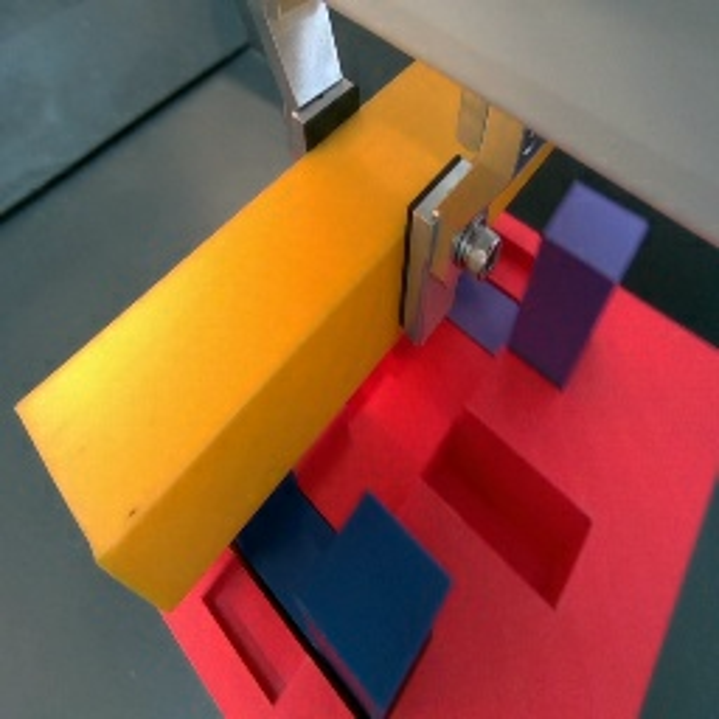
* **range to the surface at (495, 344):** 0.226 metres
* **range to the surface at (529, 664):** 0.152 metres
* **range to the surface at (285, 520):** 0.188 metres
